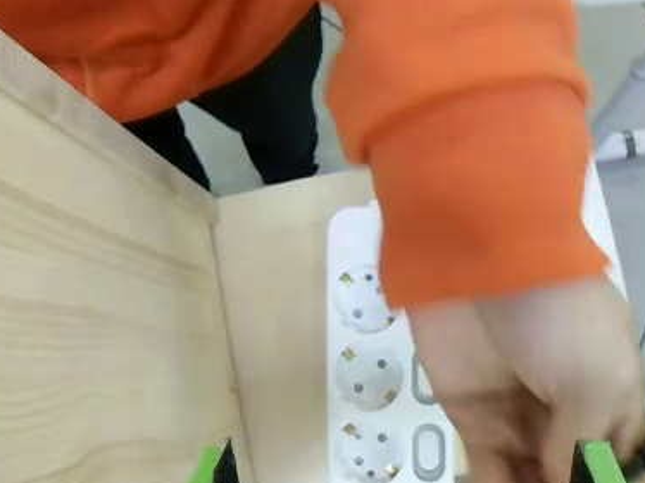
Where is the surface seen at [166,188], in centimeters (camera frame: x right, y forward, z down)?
(-8.4, 32.8, -2.9)

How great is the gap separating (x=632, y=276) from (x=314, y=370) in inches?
45.08

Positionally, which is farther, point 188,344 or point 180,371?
point 188,344

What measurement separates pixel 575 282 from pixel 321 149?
127.5 cm

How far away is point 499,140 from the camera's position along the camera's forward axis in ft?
0.598

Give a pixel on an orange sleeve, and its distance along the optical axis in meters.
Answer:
(444, 83), 0.184 meters

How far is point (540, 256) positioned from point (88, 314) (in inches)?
6.27

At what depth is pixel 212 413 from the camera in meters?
0.321

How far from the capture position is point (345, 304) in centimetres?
33.9

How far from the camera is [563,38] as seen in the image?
0.628 ft

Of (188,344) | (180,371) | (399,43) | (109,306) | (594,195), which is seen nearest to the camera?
(399,43)

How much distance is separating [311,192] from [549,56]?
227 millimetres

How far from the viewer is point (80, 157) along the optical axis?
235 mm

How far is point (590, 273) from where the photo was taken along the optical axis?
182mm

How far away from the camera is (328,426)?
329mm

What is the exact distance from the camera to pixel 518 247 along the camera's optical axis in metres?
0.182

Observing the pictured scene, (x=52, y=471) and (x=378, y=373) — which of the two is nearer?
(x=52, y=471)

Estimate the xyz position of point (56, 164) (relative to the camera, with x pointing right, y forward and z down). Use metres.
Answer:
(-0.098, 0.215, -0.029)
